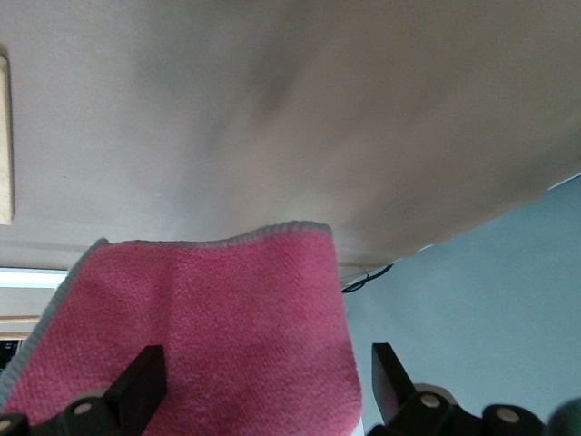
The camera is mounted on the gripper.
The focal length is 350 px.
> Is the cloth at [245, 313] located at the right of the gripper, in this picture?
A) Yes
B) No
B)
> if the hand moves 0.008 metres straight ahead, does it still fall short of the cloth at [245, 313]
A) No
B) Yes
B)
